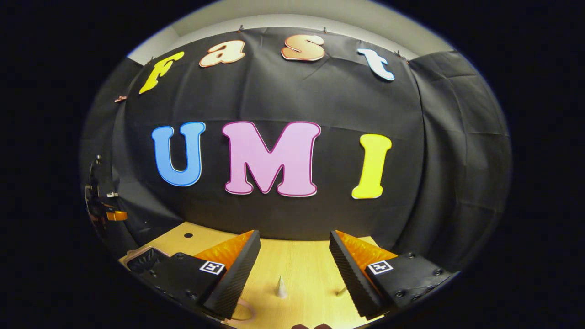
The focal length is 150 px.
**How far does the point at (x=321, y=224) lie from the point of view of this shot?
A: 1079 mm
B: 357 mm
C: 621 mm
D: 1876 mm**
C

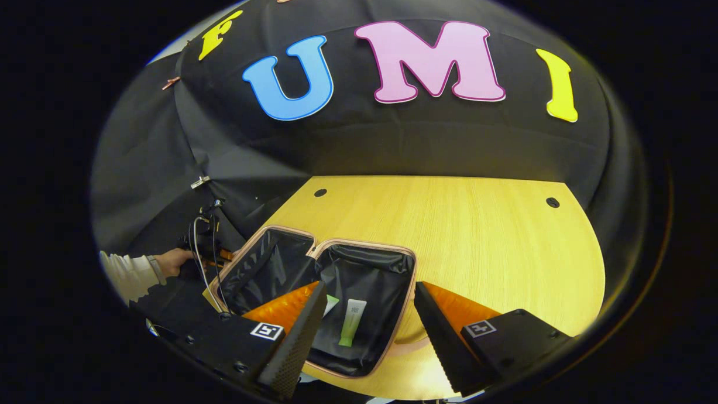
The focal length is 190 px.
**How far does the open suitcase at pixel (x=362, y=247) lie from the point of view of this shot?
A: 555 mm
B: 340 mm**
B

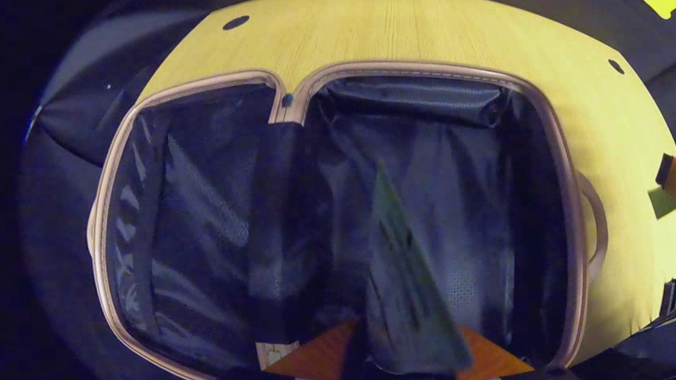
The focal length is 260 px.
**How far does the point at (x=416, y=214) lie from the point of view of this shot?
A: 216 mm
B: 109 mm**
A

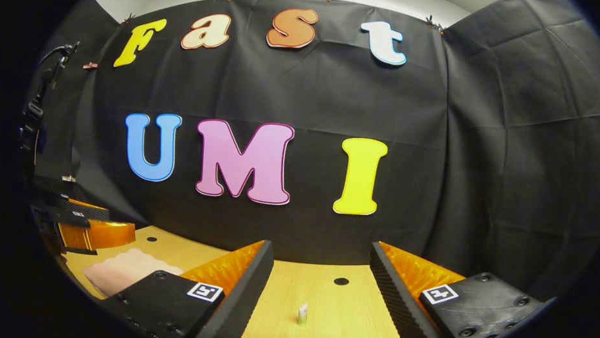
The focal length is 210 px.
**How far does the point at (x=294, y=6) lie from the point of view of this shot?
A: 1192 mm
B: 196 mm
C: 653 mm
D: 358 mm**
C

